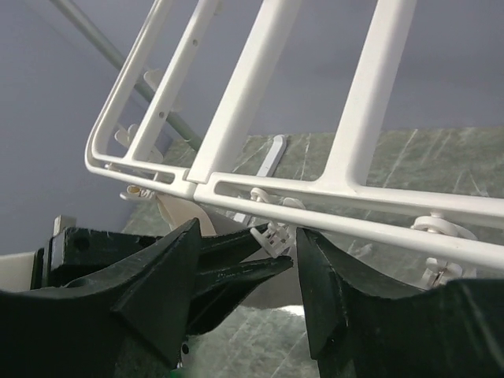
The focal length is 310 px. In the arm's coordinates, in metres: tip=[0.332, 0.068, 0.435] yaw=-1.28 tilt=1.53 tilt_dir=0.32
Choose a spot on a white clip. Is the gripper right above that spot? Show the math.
White clip: pixel (277, 239)
Where the gripper would land: (400, 355)
Error right in the picture ≈ -0.004 m
Error up in the picture ≈ 0.012 m
Picture right, in the arm's axes = (cos(yaw), sin(yaw)) = (cos(-1.28), sin(-1.28)) = (0.287, -0.958)
Picture up, in the arm's axes = (-sin(yaw), cos(yaw)) = (0.958, 0.287)
Move = error right * picture right + error up * picture up = -0.004 * (0.287, -0.958) + 0.012 * (0.958, 0.287) = (0.010, 0.007) m
New position = tip + move = (0.332, 0.068) + (0.010, 0.007) = (0.342, 0.075) m
Length of the move = sqrt(0.010^2 + 0.007^2) = 0.012 m
Lined up (within 0.02 m)? 0.012 < 0.02, so yes
